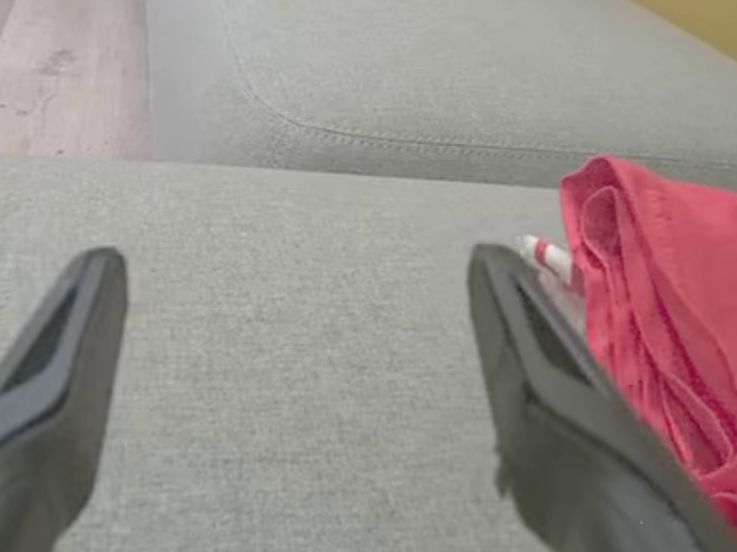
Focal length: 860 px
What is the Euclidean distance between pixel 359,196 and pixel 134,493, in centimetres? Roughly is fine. 21 centimetres
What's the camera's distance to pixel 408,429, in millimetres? 246 millimetres
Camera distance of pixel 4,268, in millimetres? 279 millimetres
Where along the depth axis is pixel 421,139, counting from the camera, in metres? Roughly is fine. 0.57 metres
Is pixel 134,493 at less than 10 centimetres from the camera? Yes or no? No
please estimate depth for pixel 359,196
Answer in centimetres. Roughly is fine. 40 centimetres
